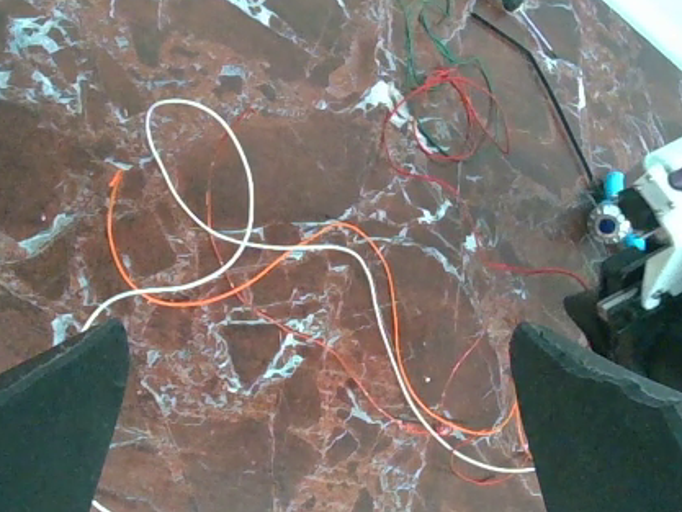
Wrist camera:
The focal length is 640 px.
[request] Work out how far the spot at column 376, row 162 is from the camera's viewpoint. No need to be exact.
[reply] About 462 millimeters
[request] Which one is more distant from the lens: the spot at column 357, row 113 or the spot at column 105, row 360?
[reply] The spot at column 357, row 113
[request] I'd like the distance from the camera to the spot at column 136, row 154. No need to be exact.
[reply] About 349 millimeters
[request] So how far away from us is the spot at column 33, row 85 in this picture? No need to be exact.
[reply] About 320 millimeters
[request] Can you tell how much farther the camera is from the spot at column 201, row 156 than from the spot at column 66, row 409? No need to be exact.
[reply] About 263 millimeters
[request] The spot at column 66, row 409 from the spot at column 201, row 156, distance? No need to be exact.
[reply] About 279 millimeters
